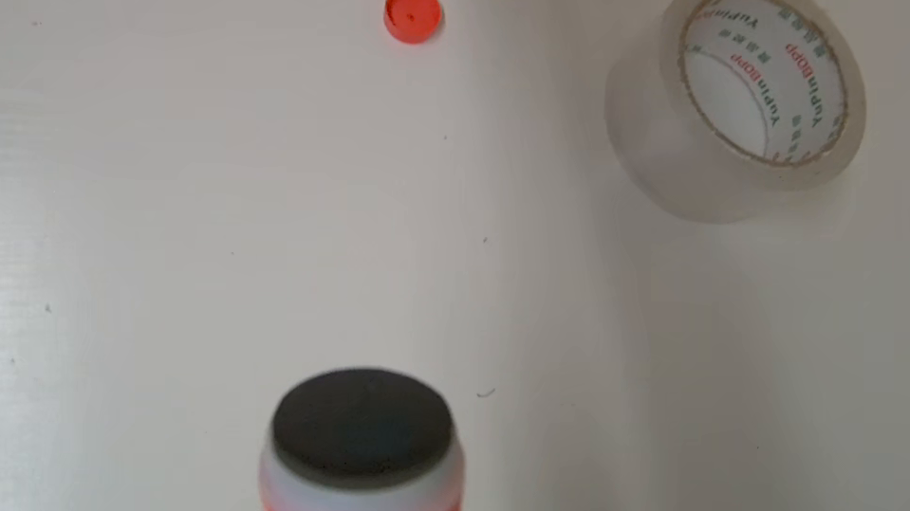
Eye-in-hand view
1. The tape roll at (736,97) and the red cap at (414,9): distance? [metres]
0.157
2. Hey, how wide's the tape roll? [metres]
0.106
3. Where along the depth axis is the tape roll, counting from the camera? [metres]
0.302
